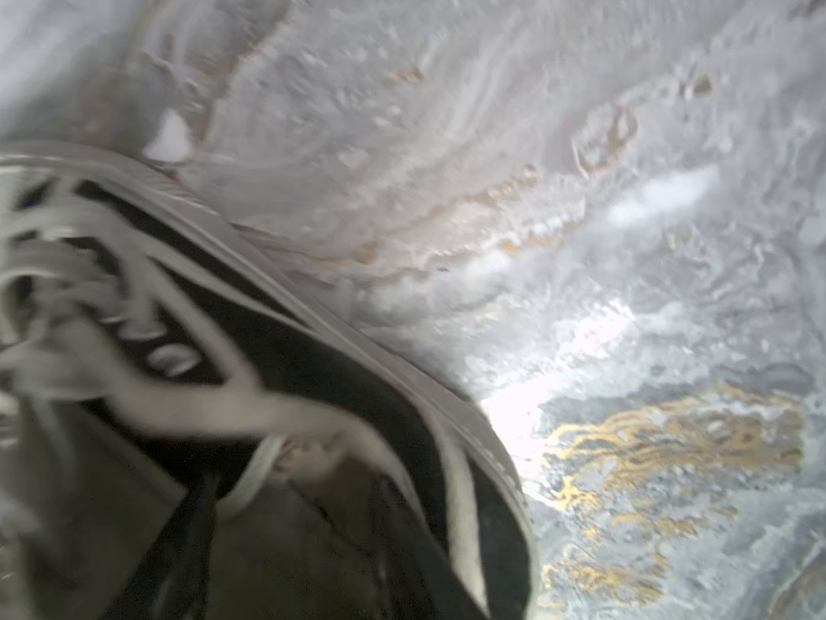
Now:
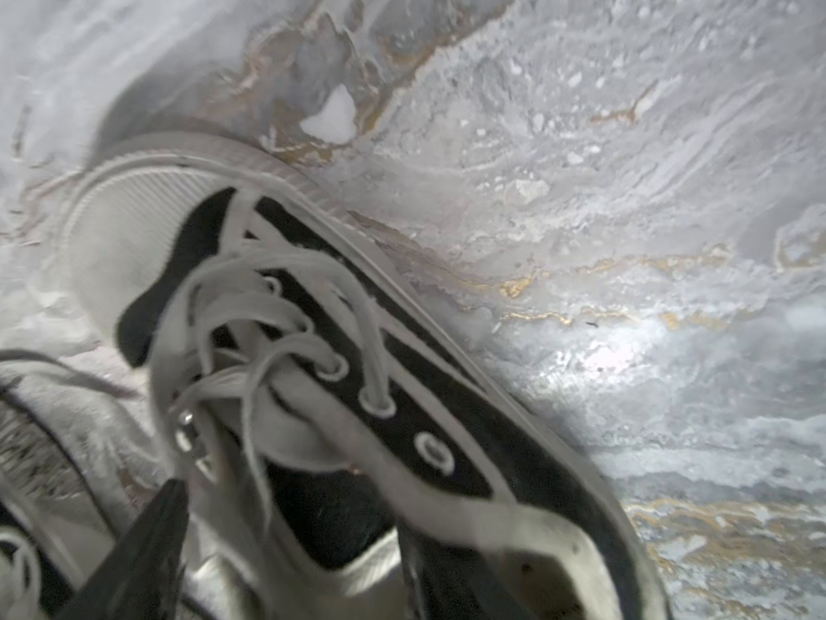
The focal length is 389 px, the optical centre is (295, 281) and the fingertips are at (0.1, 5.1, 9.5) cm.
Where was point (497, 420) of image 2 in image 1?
[292, 338]
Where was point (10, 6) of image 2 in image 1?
out of view
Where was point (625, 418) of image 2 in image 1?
[501, 353]
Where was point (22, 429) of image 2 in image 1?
out of view
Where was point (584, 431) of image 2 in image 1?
[466, 376]
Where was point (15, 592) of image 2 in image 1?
out of view
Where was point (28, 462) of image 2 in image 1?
out of view
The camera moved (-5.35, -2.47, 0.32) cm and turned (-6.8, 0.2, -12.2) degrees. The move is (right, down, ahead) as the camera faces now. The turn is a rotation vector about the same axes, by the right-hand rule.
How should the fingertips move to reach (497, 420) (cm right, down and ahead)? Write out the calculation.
Match in image 1: (292, 338)
Lens distortion: small
Without the rotation = (292, 338) rotated by (6.8, -0.2, 12.2) degrees = (284, 290)
Parallax in x = 284 - 497 = -213 px
Pixels from centre = 284 - 295 = -11 px
Depth = (focal length * move right - pixels from centre * move ahead) / parallax = (389 * (-5.35) - (-11) * 0.32) / (-213) = (-2081.15 - (-3.52)) / (-213) = -2077.63 / (-213) = 9.8 cm
Right of the camera ≈ 5.1 cm
Down from the camera ≈ 3.3 cm
From the fingertips = (right, down, depth) - fingertips = (5.1, 3.3, 9.8) - (0.1, 5.1, 9.5) = (5.0, -1.8, 0.3) cm
Between the fingers? no
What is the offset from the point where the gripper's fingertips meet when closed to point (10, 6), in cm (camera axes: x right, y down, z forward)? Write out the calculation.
Match in image 1: out of view, so can't triangulate
Estimated depth ≈ 17.3 cm
Right of the camera ≈ -12.7 cm
Down from the camera ≈ -11.4 cm
From the fingertips = (right, down, depth) - fingertips = (-12.7, -11.4, 17.3) - (0.1, 5.1, 9.5) = (-12.8, -16.5, 7.8) cm
Between the fingers? no
